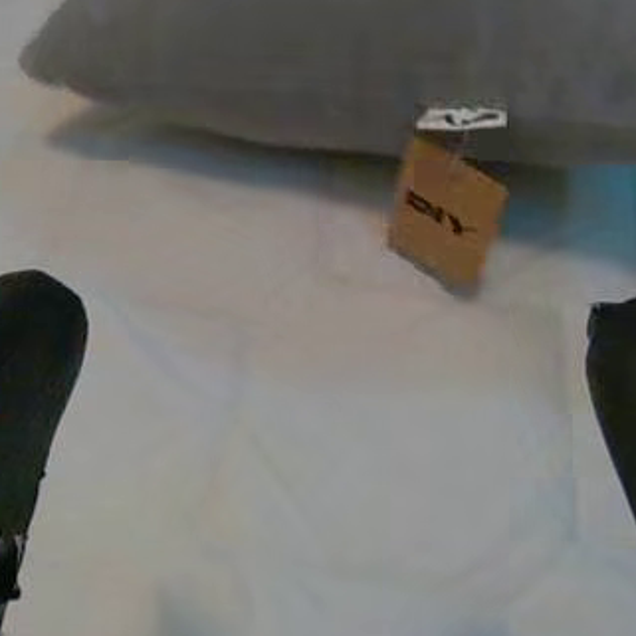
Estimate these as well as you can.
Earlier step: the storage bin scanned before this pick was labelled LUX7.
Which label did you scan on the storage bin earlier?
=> The storage bin was labelled LUX7.
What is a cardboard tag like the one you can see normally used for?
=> It is normally used to show a product's brand, price or other details.
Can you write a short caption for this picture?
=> A soft grey item with a hanging label rests on a pale surface.
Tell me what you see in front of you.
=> I see a grey cushion-like object with a brown tag on a whitish surface, with my two dark gripper fingers at the left and right edges.
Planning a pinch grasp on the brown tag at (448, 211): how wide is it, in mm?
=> Approx. 38 millimetres.
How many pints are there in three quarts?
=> Six pints
